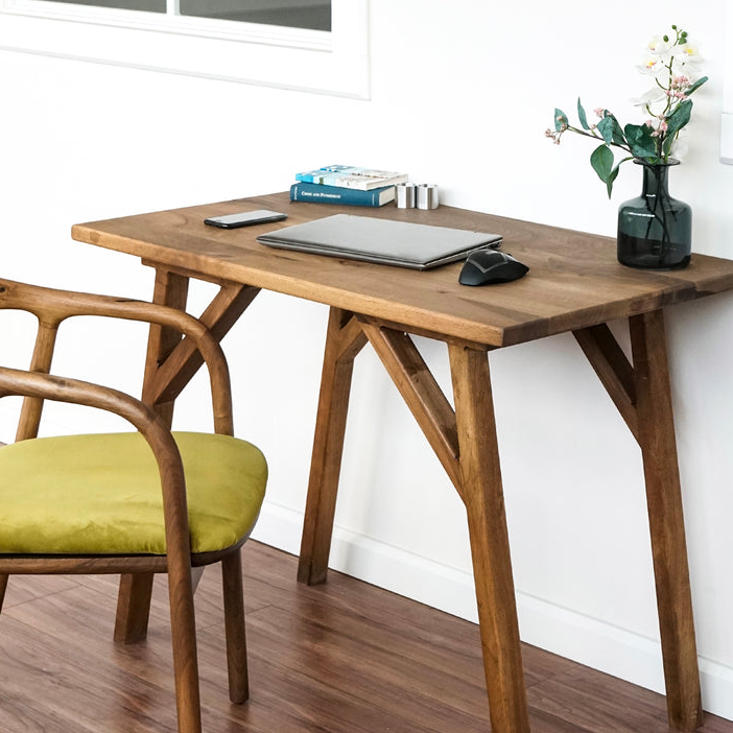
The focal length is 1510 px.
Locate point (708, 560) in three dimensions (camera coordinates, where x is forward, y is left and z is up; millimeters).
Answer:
(2546, -577, -327)

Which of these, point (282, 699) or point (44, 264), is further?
point (44, 264)

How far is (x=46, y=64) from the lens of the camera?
3600 millimetres

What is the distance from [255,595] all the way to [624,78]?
48.9 inches

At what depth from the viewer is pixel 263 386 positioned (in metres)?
3.25

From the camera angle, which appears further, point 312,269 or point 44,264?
point 44,264

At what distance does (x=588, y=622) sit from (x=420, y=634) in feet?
1.06

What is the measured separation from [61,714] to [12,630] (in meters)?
0.37

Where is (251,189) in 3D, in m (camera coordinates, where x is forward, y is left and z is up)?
(3.18, 0.24, 0.37)

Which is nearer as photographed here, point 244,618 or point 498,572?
point 498,572

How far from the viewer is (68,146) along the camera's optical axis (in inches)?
141

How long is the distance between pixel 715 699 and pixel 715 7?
1.14 meters

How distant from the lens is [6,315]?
3.88 meters

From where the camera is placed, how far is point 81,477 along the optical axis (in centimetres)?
220

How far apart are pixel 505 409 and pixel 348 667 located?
554mm

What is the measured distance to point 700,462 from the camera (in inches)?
99.5

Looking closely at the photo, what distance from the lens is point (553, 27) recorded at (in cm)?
258

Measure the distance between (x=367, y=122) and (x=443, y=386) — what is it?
54 cm

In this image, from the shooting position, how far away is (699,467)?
2.53 meters

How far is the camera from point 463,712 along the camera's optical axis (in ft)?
8.34

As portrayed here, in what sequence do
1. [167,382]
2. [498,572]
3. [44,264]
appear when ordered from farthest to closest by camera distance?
[44,264] > [167,382] > [498,572]

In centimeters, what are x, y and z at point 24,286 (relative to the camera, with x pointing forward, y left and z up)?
(240, 54, 13)

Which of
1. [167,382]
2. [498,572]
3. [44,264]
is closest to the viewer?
[498,572]
